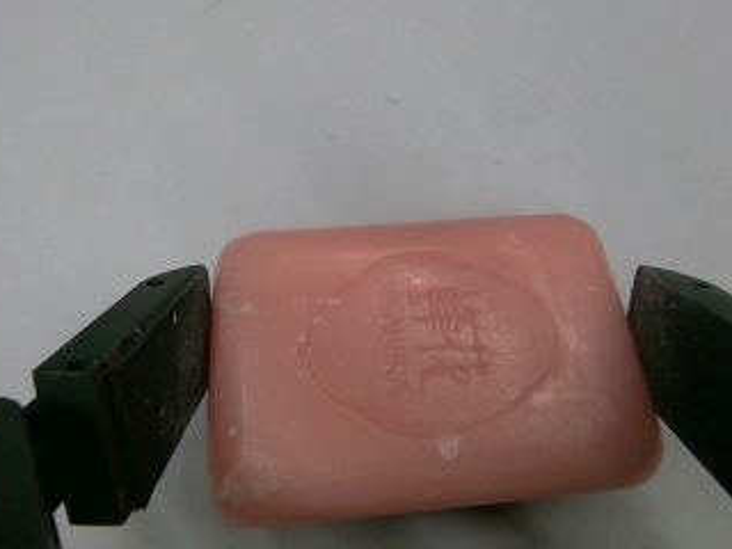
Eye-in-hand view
Q: Tell me if the surface at (687, 193) is nearer to the camera than 20 cm. (yes/no)
A: Yes
Q: Work out how far the surface at (513, 438) is from the camera's viewpoint. Answer in centimeters. Tell me briefly.
A: Estimated at 7.2 cm.
Q: Can you estimate how far the surface at (687, 193) is from the surface at (332, 518)? Answer in centimeters. Tell me briefly.
A: roughly 12.5 cm
